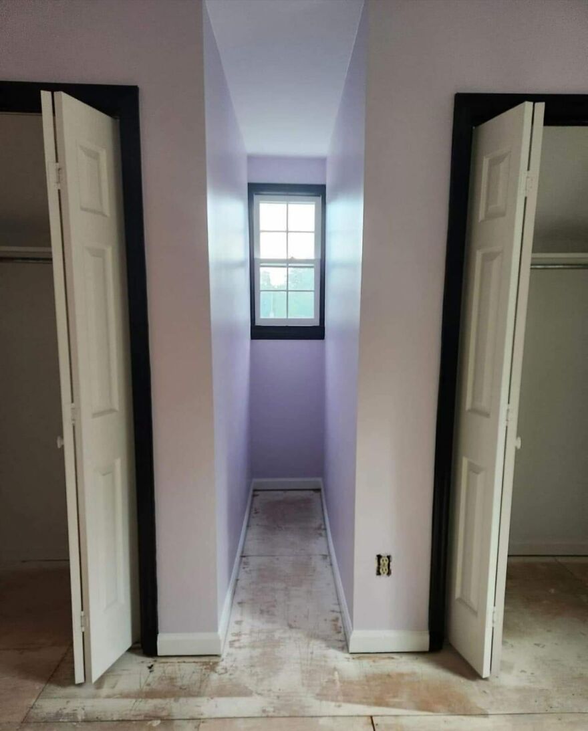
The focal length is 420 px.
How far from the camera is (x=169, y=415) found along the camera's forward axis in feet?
5.72

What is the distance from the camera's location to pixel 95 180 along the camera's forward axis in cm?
156

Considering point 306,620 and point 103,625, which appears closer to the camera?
point 103,625

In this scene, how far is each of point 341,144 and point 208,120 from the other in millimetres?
914

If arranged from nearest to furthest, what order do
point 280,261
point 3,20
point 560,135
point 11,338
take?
point 3,20
point 560,135
point 11,338
point 280,261

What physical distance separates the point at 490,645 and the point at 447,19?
7.98 ft

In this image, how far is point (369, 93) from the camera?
5.30 ft

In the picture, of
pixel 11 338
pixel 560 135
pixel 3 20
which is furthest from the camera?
pixel 11 338

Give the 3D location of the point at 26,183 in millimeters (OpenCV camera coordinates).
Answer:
(-1340, -910, 2088)

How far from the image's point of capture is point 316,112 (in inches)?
99.3

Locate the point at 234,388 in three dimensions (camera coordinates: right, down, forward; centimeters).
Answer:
(-36, 14, 253)

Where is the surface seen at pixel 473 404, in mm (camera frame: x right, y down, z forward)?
(737, 159, 1712)

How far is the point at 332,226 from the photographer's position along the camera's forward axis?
2.84 metres

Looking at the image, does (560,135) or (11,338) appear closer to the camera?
(560,135)

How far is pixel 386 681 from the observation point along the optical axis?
1.70 meters

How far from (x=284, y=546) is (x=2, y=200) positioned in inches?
102

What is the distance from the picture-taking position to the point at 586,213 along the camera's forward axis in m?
2.26

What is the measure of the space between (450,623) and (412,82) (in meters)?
2.27

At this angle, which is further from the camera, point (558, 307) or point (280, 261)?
point (280, 261)

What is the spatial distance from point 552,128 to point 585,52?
354 millimetres

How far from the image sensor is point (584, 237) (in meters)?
2.42

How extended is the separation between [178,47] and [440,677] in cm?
270

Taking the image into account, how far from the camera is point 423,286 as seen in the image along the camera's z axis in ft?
5.60
